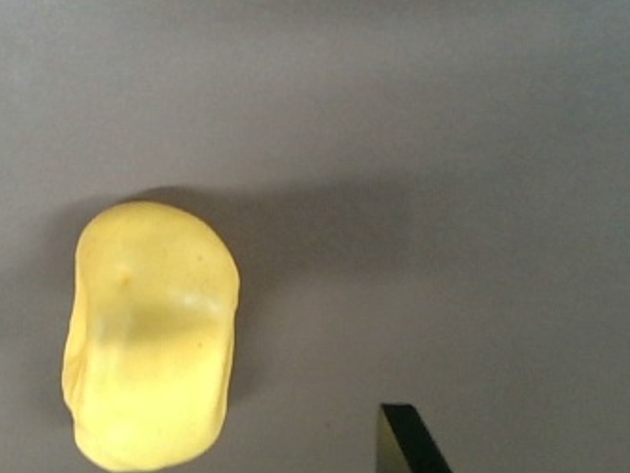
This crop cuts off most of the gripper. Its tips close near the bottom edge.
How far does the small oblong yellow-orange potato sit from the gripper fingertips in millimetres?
~60 mm.
